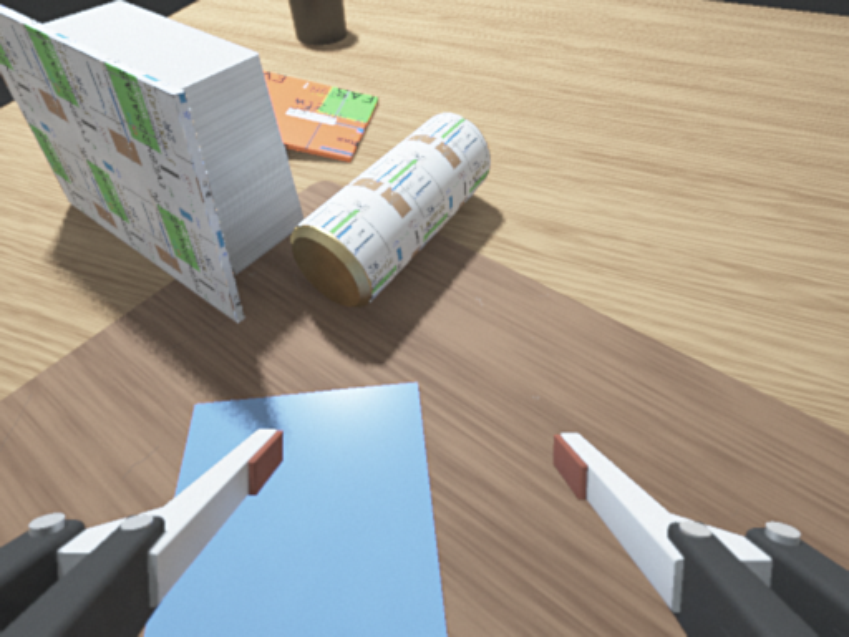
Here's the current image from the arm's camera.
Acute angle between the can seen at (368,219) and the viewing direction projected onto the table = 33 deg
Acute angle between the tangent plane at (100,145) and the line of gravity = 10 deg
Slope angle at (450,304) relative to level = 0 deg
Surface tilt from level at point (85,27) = 0 deg
